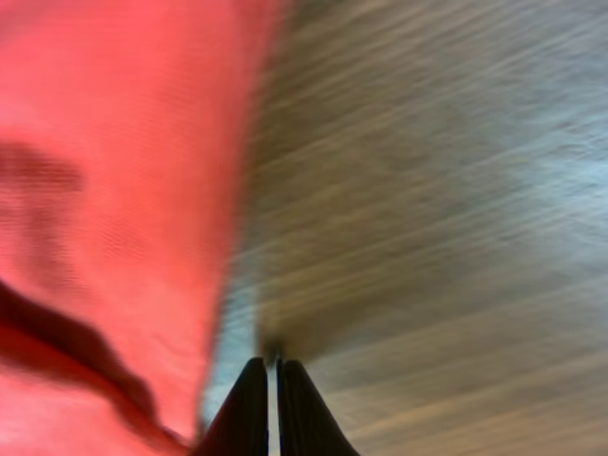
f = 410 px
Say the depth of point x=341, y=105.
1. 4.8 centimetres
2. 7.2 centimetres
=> 2
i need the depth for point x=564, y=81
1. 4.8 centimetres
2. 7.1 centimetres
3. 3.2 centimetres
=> 2
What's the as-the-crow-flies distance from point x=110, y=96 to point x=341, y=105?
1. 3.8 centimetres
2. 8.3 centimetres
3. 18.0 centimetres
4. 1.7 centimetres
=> 1
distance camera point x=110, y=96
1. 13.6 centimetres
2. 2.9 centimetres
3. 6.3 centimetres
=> 3
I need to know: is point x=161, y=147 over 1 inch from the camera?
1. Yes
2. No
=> 1
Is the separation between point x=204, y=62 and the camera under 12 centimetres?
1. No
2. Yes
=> 2
